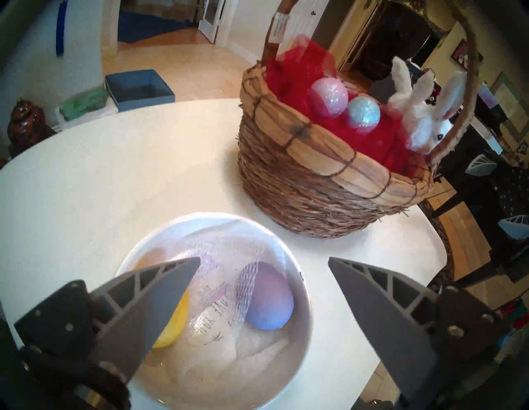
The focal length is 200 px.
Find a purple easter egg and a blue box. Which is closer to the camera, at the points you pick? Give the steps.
Purple easter egg: pixel (268, 297), depth ≈ 14.6 cm
Blue box: pixel (141, 88), depth ≈ 119.9 cm
Comparison: 14.6 < 119.9
Closer to the camera: purple easter egg
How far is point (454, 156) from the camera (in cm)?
79.9
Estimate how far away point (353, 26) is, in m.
3.205
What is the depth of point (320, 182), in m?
0.159
